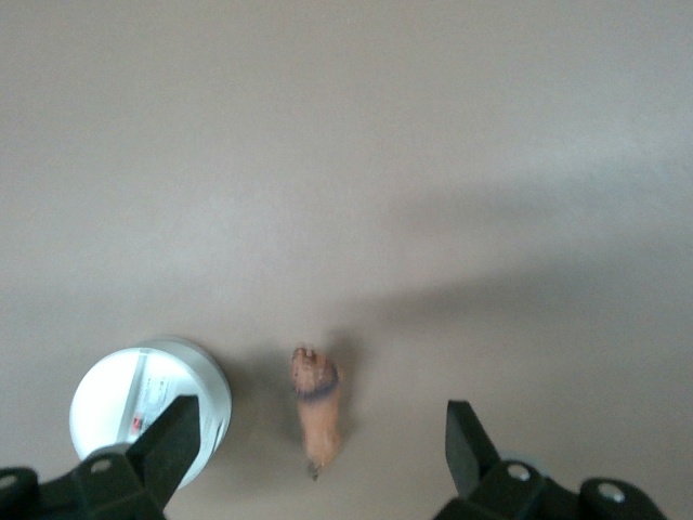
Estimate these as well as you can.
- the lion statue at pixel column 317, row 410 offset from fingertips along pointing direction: 5.0 inches
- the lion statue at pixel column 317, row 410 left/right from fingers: 0.5 inches to the left
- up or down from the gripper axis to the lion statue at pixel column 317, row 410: down
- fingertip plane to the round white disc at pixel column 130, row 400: 5.8 inches
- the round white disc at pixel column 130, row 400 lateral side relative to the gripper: left
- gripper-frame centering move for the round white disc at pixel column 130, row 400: 6.1 inches to the left, 2.1 inches down
